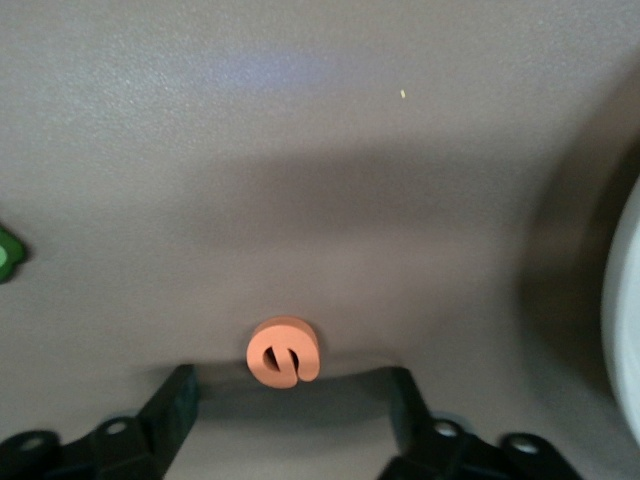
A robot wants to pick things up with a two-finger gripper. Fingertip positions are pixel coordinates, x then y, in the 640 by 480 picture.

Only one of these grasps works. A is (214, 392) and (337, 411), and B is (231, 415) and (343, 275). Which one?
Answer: B

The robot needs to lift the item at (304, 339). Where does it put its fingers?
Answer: [[221, 338], [349, 359]]

